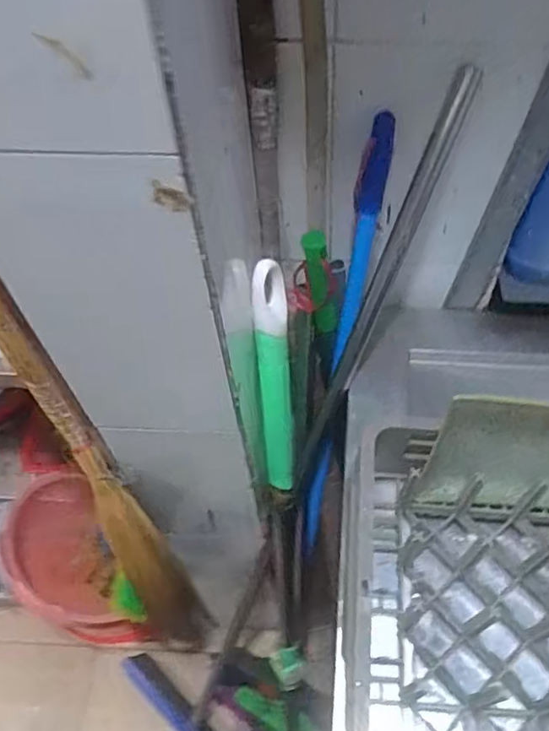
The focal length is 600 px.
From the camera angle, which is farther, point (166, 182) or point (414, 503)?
point (414, 503)

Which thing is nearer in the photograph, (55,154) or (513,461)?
(55,154)

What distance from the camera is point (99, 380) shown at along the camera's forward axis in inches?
21.13

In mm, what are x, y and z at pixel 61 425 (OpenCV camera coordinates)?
(-208, 60, 602)

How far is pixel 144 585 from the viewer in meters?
0.763

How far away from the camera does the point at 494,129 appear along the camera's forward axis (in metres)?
0.554

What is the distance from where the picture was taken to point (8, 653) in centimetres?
132.8

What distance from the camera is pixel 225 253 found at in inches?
22.91

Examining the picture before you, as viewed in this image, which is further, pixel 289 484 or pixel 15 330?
pixel 289 484

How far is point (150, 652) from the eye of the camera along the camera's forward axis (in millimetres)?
1284

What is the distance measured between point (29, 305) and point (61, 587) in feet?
2.781

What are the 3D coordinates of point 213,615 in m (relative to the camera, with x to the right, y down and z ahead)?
(-0.138, 0.571, 1.356)

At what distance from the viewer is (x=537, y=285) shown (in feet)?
2.184

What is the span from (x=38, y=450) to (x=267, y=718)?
73.9 centimetres

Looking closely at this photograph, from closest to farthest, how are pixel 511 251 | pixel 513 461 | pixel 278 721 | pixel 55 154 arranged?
pixel 55 154 → pixel 513 461 → pixel 511 251 → pixel 278 721

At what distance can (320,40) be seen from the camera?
1.648 ft

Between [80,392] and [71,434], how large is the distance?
82mm

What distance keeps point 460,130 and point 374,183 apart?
0.087 metres

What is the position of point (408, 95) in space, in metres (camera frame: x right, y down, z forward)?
(0.116, -0.232, 0.529)

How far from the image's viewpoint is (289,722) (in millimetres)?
1100

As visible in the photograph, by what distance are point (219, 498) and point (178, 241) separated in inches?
16.60

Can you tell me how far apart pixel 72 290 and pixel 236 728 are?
109.4 centimetres

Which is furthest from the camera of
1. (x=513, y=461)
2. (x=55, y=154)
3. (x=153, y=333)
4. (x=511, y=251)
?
(x=511, y=251)
